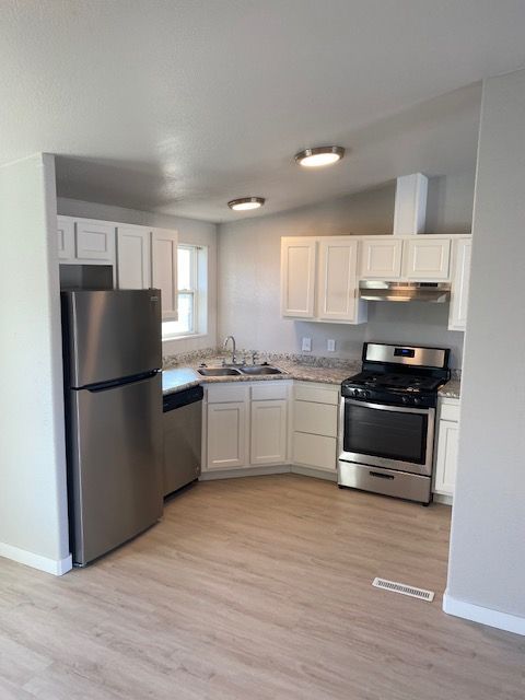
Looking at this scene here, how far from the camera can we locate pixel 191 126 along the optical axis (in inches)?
98.7

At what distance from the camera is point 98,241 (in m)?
3.17

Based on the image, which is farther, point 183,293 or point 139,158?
point 183,293

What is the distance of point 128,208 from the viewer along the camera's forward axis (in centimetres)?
416

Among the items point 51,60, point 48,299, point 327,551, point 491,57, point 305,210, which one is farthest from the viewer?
point 305,210

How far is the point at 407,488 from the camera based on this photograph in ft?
13.1

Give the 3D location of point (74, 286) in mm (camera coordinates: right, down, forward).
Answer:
(-1249, -426, 3408)

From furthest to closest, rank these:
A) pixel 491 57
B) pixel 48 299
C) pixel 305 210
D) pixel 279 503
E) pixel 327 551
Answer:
pixel 305 210 → pixel 279 503 → pixel 327 551 → pixel 48 299 → pixel 491 57

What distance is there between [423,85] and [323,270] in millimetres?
2095

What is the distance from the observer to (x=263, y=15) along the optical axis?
1676 millimetres

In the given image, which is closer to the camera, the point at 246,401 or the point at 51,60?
the point at 51,60

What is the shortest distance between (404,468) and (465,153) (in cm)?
234

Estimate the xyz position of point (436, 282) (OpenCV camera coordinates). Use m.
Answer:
(1.34, -0.52, 3.93)

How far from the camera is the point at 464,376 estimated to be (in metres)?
2.55

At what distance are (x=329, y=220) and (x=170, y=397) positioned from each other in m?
2.23

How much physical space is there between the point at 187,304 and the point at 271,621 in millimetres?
3279

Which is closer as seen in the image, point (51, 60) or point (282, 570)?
point (51, 60)

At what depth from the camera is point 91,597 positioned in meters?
2.75

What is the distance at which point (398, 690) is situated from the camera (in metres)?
2.15

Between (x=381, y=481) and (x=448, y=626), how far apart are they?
5.07 feet

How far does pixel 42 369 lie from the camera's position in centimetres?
281

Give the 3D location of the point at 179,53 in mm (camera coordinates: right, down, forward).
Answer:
(-296, -1064, 1834)

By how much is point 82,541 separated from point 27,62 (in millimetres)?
2447
